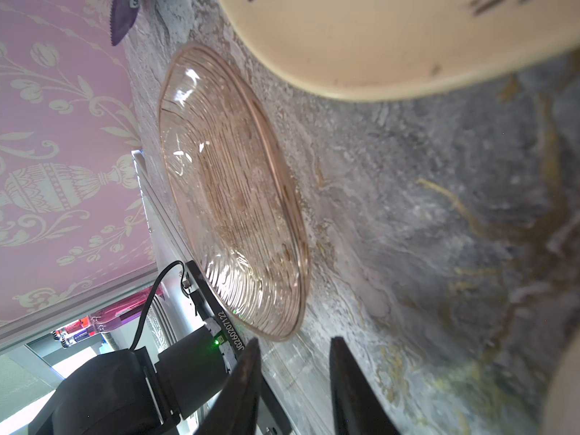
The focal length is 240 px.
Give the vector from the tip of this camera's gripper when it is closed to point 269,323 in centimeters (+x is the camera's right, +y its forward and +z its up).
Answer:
(-1.5, 8.2, -2.3)

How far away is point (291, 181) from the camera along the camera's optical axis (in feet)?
0.363

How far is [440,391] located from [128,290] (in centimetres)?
62.2

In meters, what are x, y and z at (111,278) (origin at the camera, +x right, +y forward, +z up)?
(-0.383, 0.535, -0.122)

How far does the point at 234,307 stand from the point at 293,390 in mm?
82

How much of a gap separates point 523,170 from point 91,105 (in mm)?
436

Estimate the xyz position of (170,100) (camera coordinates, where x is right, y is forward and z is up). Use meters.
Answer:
(-0.094, 0.191, 0.086)

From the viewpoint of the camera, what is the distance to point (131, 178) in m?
0.422

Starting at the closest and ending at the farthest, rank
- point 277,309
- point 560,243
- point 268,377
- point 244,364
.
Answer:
point 560,243
point 244,364
point 277,309
point 268,377

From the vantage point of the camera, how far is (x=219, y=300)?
261 mm

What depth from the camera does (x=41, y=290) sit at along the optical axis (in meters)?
0.448

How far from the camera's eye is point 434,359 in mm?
83

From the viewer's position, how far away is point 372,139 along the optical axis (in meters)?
0.075

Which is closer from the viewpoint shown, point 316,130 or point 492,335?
point 492,335

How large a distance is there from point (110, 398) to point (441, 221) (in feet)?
0.824

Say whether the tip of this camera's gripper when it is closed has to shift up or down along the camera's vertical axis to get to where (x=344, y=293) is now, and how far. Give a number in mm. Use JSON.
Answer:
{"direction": "up", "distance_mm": 17}

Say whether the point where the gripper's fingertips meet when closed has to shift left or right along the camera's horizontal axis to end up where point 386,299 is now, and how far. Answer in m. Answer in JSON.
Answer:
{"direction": "right", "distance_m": 0.035}

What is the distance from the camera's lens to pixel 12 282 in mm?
408

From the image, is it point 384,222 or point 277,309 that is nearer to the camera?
point 384,222

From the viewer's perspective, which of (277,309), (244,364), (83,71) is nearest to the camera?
(244,364)

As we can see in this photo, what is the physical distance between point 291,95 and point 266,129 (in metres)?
0.022

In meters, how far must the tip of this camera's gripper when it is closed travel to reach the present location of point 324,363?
0.056

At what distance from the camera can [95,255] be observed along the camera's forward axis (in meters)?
0.473

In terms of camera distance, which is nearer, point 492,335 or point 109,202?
point 492,335

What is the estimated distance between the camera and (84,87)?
309 millimetres

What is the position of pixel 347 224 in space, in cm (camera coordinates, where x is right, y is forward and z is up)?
(2.2, 9.4, -0.2)

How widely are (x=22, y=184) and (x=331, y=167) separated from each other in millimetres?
447
